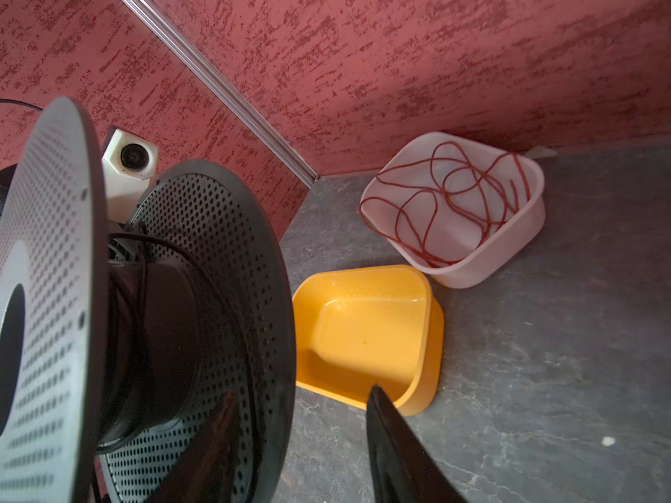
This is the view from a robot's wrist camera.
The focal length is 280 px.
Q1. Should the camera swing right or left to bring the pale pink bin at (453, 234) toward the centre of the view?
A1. right

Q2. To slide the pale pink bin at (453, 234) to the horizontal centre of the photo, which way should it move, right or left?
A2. left

